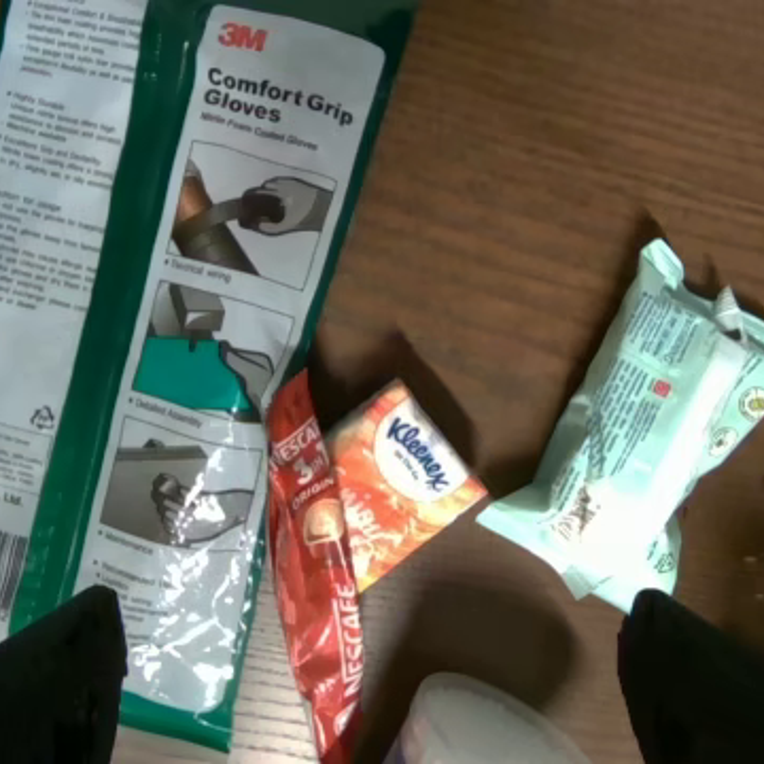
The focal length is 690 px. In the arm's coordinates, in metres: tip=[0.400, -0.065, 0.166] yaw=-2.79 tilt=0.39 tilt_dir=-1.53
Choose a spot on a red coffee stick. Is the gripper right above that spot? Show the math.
Red coffee stick: pixel (308, 542)
Going straight down, the gripper lands at: (315, 450)
Gap right in the image: about -0.002 m
Gap up in the image: about -0.031 m
Image right, in the arm's axes = (cos(yaw), sin(yaw)) = (cos(-2.79), sin(-2.79)) = (-0.939, -0.344)
Image up, in the arm's axes = (-sin(yaw), cos(yaw)) = (0.344, -0.939)
Move = gap right * image right + gap up * image up = -0.002 * (-0.939, -0.344) + (-0.031) * (0.344, -0.939) = (-0.009, 0.030) m
Goal = tip + move = (0.400, -0.065) + (-0.009, 0.030) = (0.391, -0.035) m
Distance to move = sqrt((-0.009)^2 + 0.030^2) = 0.031 m
Lined up (within 0.02 m)? 0.031 >= 0.02, so no
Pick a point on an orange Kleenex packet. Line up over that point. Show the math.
Orange Kleenex packet: pixel (408, 484)
Going straight down, the gripper lands at: (315, 450)
Gap right in the image: about 0.034 m
Gap up in the image: about -0.015 m
Image right, in the arm's axes = (cos(yaw), sin(yaw)) = (cos(-2.79), sin(-2.79)) = (-0.939, -0.344)
Image up, in the arm's axes = (-sin(yaw), cos(yaw)) = (0.344, -0.939)
Move = gap right * image right + gap up * image up = 0.034 * (-0.939, -0.344) + (-0.015) * (0.344, -0.939) = (-0.037, 0.002) m
Goal = tip + move = (0.400, -0.065) + (-0.037, 0.002) = (0.363, -0.063) m
Distance to move = sqrt((-0.037)^2 + 0.002^2) = 0.037 m
Lined up before the move (within 0.02 m)? 0.037 >= 0.02, so no
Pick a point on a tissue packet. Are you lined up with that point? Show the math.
Tissue packet: pixel (695, 368)
Going straight down, the gripper lands at: (315, 450)
Gap right in the image: about 0.137 m
Gap up in the image: about 0.027 m
Image right, in the arm's axes = (cos(yaw), sin(yaw)) = (cos(-2.79), sin(-2.79)) = (-0.939, -0.344)
Image up, in the arm's axes = (-sin(yaw), cos(yaw)) = (0.344, -0.939)
Move = gap right * image right + gap up * image up = 0.137 * (-0.939, -0.344) + 0.027 * (0.344, -0.939) = (-0.119, -0.072) m
Goal = tip + move = (0.400, -0.065) + (-0.119, -0.072) = (0.281, -0.137) m
Distance to move = sqrt((-0.119)^2 + (-0.072)^2) = 0.139 m
Lined up (within 0.02 m)? 0.139 >= 0.02, so no
